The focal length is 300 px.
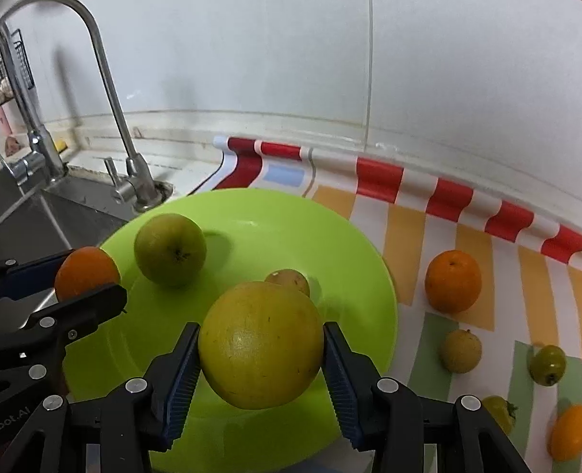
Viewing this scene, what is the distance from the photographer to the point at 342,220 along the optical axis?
222 millimetres

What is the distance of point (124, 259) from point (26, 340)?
0.133 meters

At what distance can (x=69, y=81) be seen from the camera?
356 millimetres

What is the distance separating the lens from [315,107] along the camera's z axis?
0.863ft

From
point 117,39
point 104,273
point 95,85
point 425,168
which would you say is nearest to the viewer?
point 104,273

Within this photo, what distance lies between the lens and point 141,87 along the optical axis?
31.9 cm

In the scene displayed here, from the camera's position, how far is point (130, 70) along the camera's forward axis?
0.306 meters

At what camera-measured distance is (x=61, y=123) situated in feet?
1.444

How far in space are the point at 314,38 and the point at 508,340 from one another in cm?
28.2

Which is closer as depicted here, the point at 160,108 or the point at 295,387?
the point at 295,387

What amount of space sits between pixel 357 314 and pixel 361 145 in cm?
16.6

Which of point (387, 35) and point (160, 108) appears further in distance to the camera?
point (160, 108)

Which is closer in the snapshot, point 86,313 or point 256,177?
point 86,313

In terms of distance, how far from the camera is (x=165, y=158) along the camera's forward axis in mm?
358

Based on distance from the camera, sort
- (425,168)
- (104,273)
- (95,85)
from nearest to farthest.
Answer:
(104,273) < (425,168) < (95,85)

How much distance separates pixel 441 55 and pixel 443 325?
203 millimetres

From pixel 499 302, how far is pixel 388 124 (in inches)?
6.96

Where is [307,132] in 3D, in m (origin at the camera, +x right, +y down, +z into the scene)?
(0.018, -0.103, 0.281)

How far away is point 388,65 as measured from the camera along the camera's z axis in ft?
0.685

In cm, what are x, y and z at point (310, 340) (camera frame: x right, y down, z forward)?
(0.7, 3.5, 9.5)

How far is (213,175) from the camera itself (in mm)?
316

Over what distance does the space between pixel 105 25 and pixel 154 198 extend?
265 mm

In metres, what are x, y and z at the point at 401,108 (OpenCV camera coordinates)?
(0.098, -0.112, 0.230)
